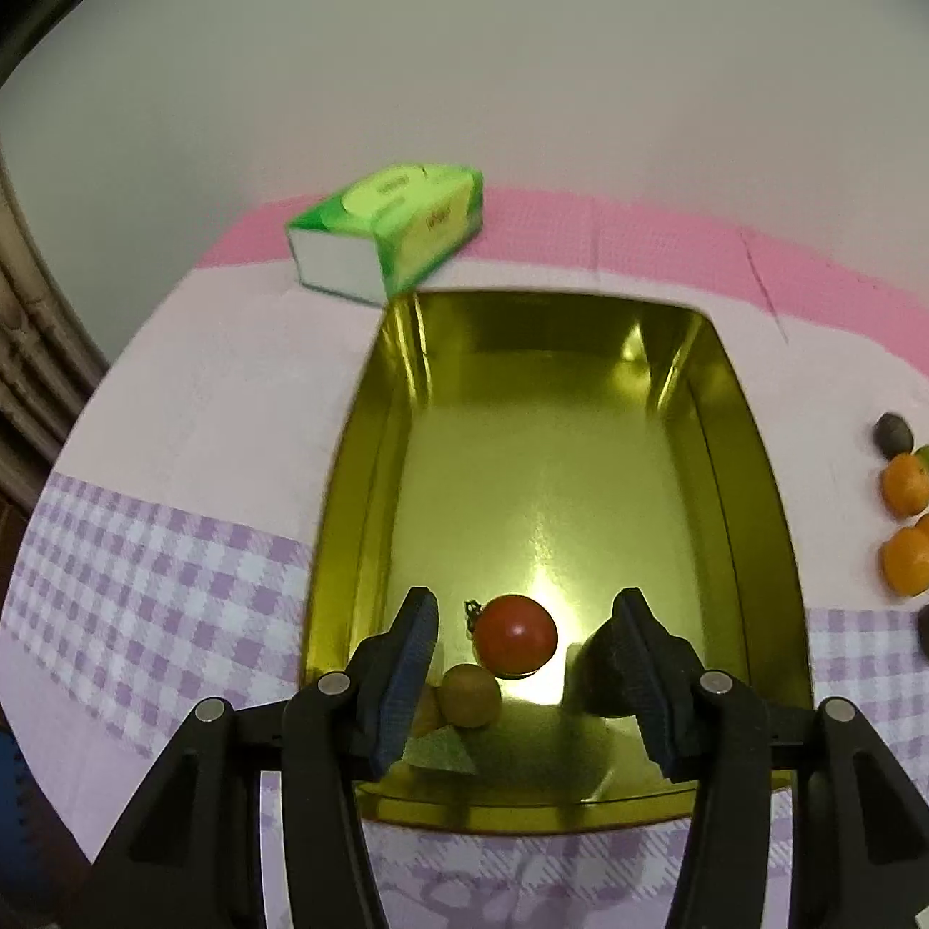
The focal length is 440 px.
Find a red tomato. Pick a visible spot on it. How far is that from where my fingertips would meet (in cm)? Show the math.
Where the fingertips would meet: at (525, 601), depth ≈ 13.1 cm
Red tomato: at (515, 634), depth ≈ 15.3 cm
Ahead = object depth - fingertip depth = 15.3 - 13.1 = 2.2 cm
Right of the fingertips ≈ -0.3 cm
Down from the fingertips ≈ 1.9 cm
Straight-line distance = sqrt(ahead^2 + right^2 + down^2) = sqrt(2.2^2 + (-0.3)^2 + 1.9^2) = 2.9 cm
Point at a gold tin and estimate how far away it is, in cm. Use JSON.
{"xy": [772, 515], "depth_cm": 16.1}
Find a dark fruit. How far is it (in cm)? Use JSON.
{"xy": [594, 676], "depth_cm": 17.0}
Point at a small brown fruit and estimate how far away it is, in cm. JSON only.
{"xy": [469, 695], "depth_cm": 14.6}
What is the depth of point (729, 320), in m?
0.295
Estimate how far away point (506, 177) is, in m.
0.375
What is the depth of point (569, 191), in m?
0.381
